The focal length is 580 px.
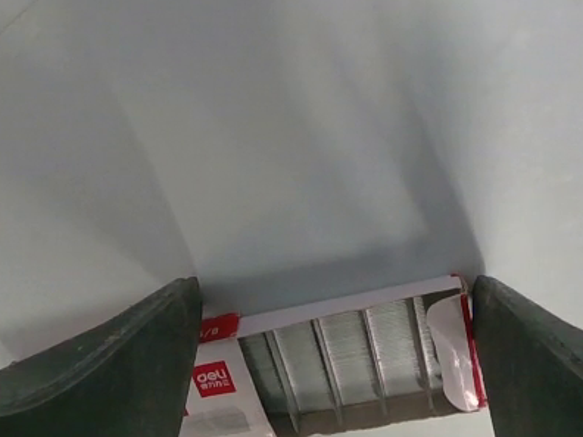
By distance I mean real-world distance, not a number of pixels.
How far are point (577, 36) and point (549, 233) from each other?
0.149ft

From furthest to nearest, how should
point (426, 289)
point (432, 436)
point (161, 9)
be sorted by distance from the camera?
1. point (432, 436)
2. point (426, 289)
3. point (161, 9)

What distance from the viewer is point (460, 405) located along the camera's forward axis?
0.485ft

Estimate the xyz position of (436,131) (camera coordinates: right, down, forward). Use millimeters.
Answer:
(32, -19, 126)

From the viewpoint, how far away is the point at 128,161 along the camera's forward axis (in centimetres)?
13.4

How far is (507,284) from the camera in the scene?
0.462 ft

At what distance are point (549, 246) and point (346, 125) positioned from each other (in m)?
0.058

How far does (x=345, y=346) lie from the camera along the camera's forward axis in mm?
148

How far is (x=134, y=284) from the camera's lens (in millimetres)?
148

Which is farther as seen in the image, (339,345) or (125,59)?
(339,345)

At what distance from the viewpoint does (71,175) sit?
0.136 meters

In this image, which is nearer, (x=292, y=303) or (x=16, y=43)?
(x=16, y=43)

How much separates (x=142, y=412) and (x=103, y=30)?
0.252 ft

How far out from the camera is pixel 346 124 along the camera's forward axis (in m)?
0.127

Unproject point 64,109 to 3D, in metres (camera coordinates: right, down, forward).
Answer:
(-0.049, -0.024, 0.130)

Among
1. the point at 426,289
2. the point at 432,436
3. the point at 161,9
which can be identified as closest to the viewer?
the point at 161,9

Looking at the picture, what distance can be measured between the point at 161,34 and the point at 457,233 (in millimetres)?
80

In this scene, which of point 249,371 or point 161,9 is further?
point 249,371

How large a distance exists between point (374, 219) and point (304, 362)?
4.4 cm

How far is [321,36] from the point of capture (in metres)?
0.119

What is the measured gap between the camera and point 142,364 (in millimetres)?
109

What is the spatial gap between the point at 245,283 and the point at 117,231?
1.30 inches

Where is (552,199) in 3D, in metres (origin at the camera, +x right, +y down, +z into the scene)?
(0.061, -0.004, 0.130)
